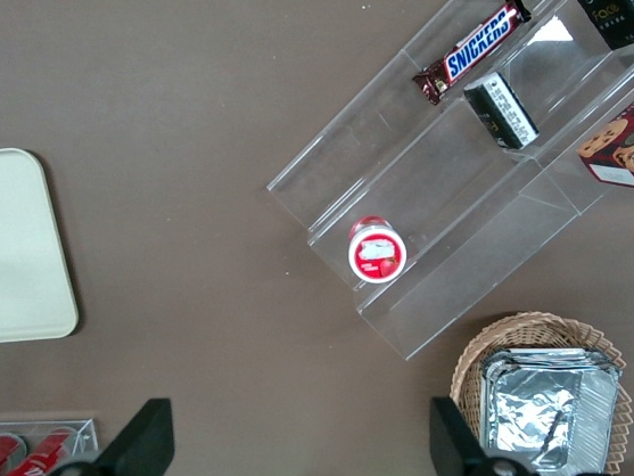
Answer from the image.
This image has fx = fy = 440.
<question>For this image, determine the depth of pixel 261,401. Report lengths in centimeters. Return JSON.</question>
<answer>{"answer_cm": 64.7}</answer>
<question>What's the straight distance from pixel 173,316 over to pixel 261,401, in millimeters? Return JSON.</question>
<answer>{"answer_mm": 180}</answer>
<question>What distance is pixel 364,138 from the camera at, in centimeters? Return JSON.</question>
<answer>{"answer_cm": 55.9}</answer>
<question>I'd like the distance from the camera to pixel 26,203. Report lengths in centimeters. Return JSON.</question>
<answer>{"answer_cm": 59.9}</answer>
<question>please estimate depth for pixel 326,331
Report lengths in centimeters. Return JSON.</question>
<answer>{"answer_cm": 61.8}</answer>
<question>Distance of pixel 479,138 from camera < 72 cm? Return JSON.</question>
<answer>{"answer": true}</answer>
